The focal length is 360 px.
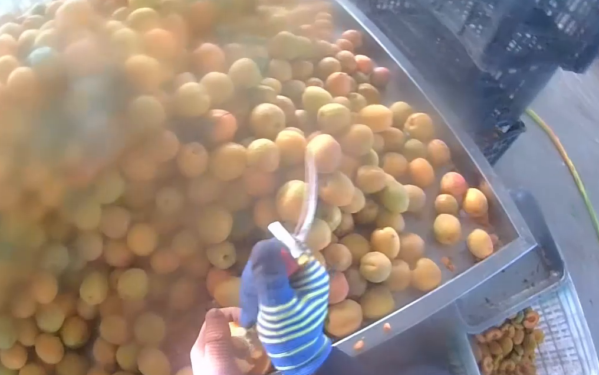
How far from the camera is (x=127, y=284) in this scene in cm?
40.9

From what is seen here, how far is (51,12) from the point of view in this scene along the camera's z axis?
16.46 inches

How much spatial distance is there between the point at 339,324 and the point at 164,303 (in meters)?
0.225

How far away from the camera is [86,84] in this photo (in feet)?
1.232

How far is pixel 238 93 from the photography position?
457 mm

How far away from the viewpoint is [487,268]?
454 mm

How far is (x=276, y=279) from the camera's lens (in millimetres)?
269

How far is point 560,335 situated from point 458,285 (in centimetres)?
50.8

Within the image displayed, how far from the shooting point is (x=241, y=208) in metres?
0.434

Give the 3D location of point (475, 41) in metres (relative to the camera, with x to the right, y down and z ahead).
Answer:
(0.291, -0.256, 0.526)

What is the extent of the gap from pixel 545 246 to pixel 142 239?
2.670ft

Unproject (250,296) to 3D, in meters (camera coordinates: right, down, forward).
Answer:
(-0.042, 0.090, 0.293)

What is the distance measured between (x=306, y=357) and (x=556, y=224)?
3.887ft

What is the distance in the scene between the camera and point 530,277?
26.06 inches

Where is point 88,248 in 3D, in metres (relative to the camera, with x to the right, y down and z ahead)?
(-0.276, 0.070, 0.413)

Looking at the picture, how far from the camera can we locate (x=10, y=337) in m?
0.332

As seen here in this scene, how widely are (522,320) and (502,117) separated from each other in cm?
50.5
